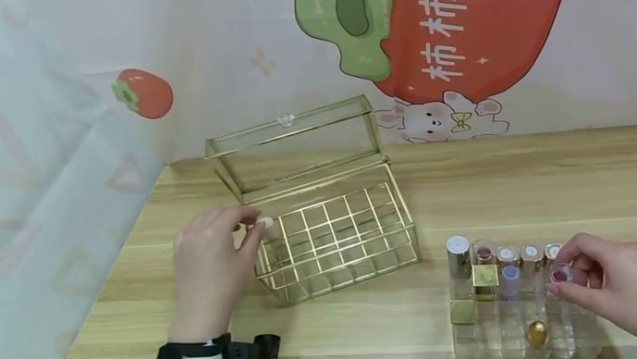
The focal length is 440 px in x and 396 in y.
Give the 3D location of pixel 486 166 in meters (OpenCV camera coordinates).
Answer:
(0.253, -0.021, 0.624)

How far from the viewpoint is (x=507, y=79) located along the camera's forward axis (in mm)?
540

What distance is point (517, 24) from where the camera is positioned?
46.3 centimetres

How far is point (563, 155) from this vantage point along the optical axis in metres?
0.591

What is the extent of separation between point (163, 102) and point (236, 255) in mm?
296

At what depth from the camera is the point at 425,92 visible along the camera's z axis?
59.6cm

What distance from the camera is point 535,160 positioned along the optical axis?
60.1 centimetres

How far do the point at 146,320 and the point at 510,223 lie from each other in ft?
1.579

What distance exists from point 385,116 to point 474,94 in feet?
0.447

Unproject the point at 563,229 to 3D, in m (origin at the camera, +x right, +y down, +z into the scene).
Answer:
(0.303, 0.071, 0.500)

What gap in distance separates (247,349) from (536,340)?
0.278 metres

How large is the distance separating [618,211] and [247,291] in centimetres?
49.0

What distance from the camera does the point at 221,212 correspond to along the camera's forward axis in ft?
1.558

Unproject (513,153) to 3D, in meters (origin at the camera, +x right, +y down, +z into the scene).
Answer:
(0.296, -0.043, 0.621)

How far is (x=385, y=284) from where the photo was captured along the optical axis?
1.783ft

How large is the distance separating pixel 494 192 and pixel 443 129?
137 millimetres

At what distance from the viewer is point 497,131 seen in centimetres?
64.1

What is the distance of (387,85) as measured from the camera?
583 millimetres
